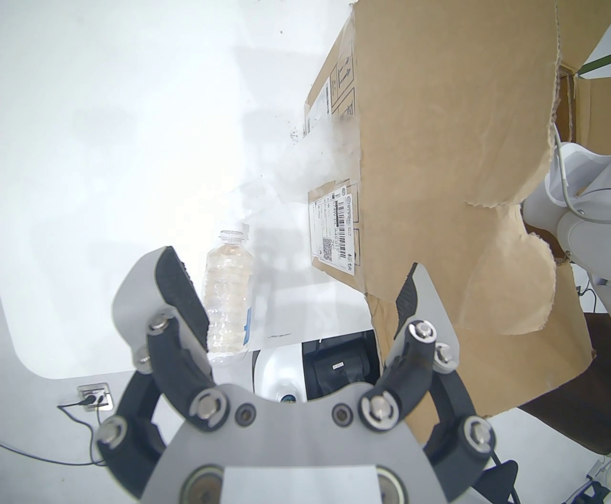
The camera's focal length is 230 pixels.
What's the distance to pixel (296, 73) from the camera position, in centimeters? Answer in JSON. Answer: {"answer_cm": 37.2}
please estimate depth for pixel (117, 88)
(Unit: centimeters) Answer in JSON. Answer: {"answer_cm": 31.8}
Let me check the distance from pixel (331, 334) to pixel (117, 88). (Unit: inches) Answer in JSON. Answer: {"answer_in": 20.6}
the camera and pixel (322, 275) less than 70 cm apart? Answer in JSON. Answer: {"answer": true}
